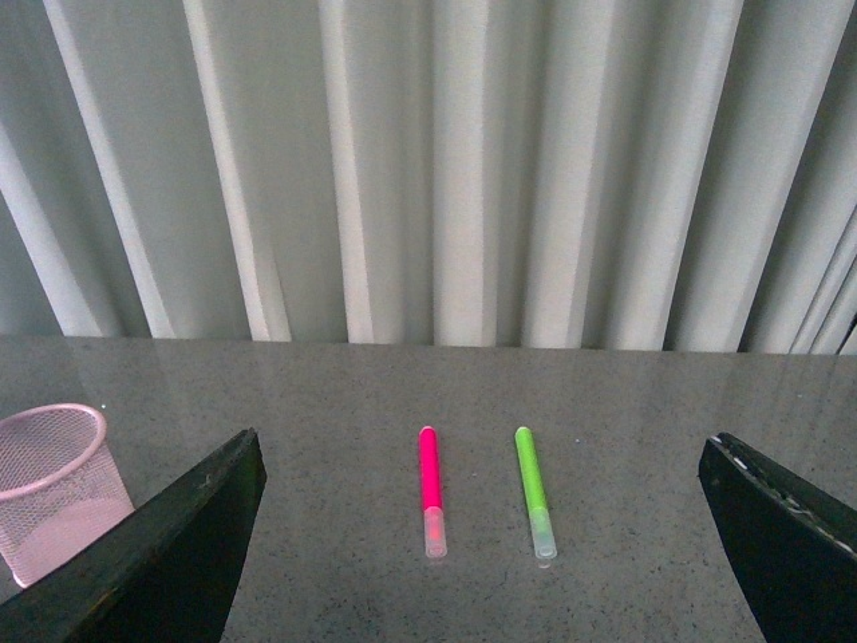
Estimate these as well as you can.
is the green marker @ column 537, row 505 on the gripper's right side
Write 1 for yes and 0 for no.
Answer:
1
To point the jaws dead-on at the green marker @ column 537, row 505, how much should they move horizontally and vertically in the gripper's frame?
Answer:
7.6 cm right / 26.0 cm down
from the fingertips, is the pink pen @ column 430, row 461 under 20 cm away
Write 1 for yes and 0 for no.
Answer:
0
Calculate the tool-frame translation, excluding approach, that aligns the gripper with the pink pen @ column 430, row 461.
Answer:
0.8 cm left / 26.1 cm down
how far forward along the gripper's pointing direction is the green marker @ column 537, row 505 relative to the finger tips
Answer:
21.6 cm
